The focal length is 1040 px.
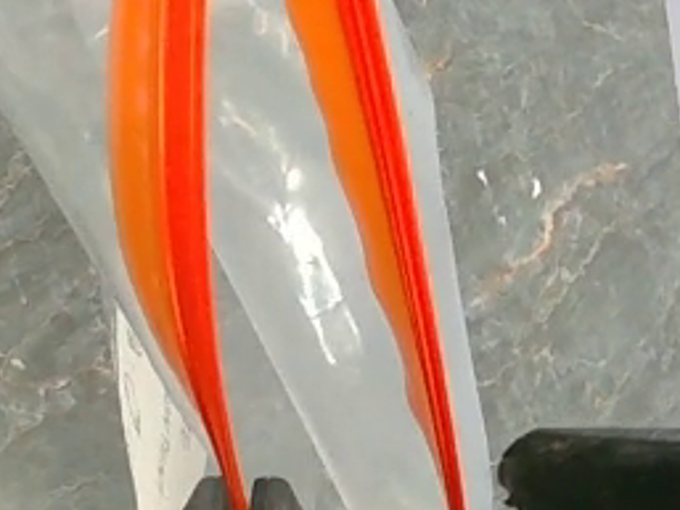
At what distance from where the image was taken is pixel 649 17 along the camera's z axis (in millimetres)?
665

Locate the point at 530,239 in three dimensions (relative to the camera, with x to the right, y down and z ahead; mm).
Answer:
(93, -7, 525)

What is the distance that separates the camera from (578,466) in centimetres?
15.4

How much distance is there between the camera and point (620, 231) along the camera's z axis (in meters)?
0.596

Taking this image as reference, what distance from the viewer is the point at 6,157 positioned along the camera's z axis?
0.311 metres

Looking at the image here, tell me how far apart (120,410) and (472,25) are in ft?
0.923

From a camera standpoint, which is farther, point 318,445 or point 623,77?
point 623,77

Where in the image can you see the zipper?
(181, 133)

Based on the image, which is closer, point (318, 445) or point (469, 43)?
point (318, 445)

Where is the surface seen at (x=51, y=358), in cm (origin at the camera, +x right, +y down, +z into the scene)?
(-8.9, 3.2, 31.0)

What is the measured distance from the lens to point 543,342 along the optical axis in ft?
1.711

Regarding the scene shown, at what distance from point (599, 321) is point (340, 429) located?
0.223 metres

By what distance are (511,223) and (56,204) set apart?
0.258 m

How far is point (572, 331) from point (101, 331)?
293mm

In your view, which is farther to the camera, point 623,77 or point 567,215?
point 623,77

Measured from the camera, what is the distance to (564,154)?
0.564m

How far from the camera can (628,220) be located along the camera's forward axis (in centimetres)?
60.6

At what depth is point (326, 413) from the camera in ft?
1.286
